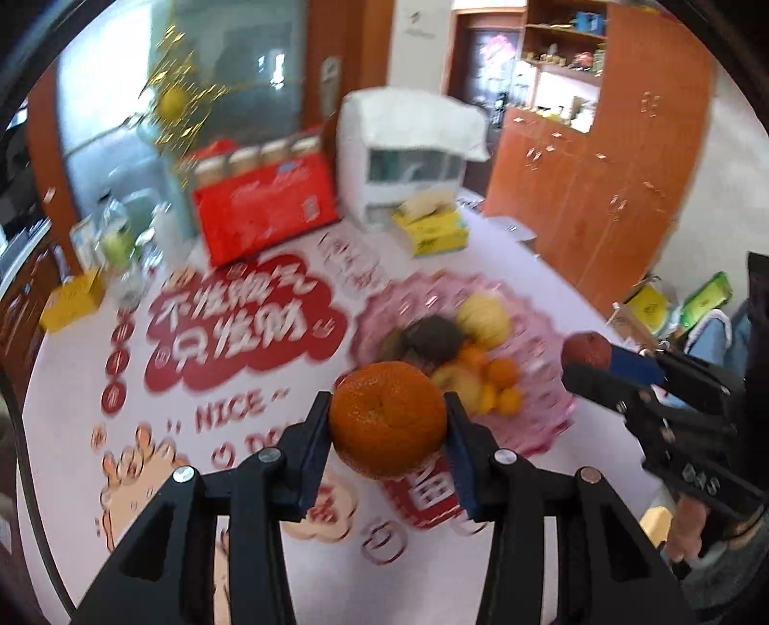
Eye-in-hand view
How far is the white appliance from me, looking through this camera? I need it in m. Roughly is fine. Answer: about 0.45 m
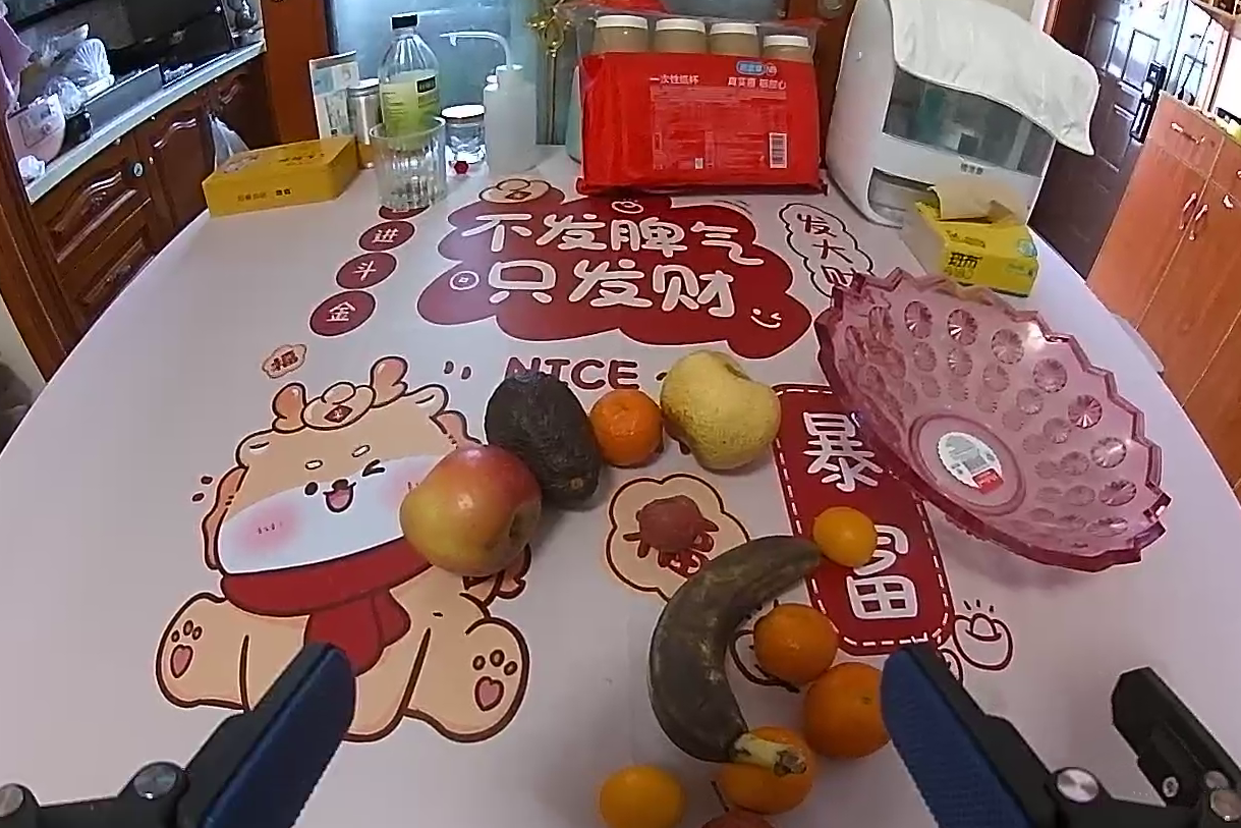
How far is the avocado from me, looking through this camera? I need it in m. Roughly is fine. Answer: about 0.33 m
